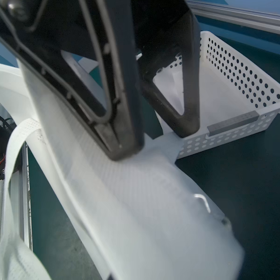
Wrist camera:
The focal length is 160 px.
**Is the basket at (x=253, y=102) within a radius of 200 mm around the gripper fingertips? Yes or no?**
no

